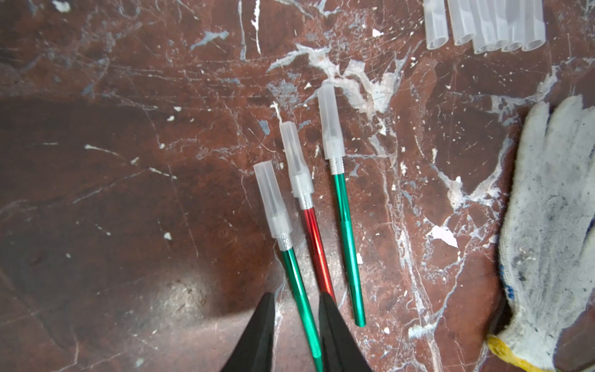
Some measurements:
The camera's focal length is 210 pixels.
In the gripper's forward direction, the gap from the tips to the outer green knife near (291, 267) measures 2.6 centimetres.
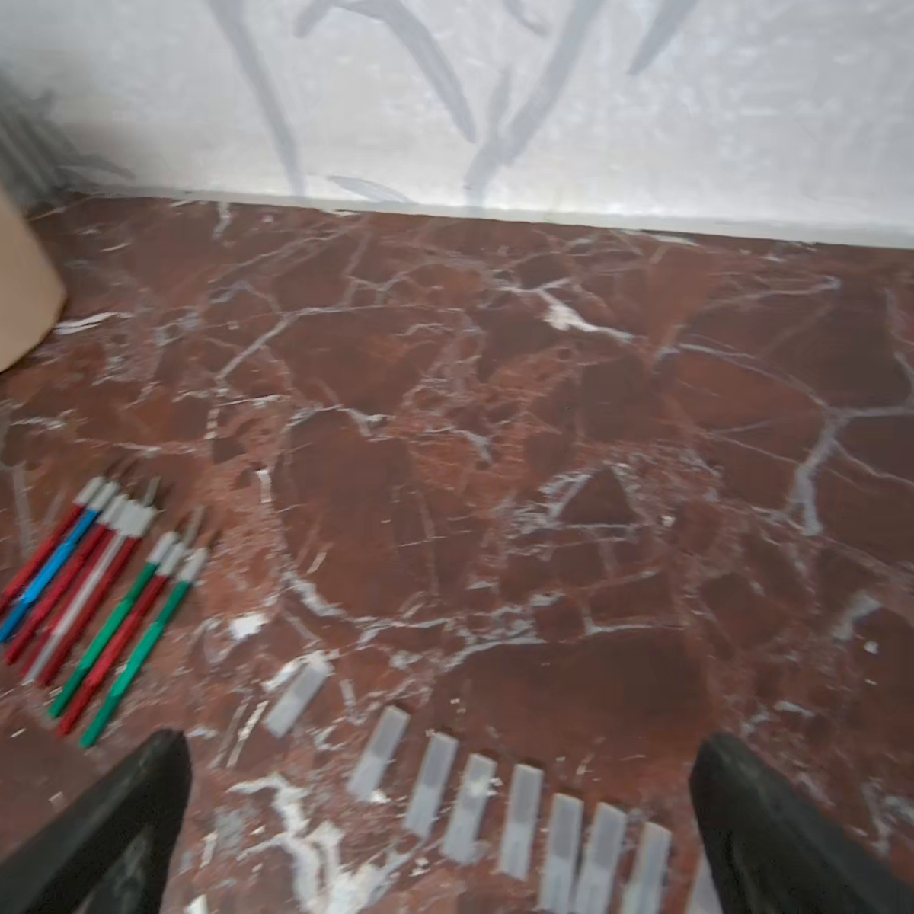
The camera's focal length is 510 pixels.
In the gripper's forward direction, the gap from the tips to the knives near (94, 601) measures 19.2 centimetres.
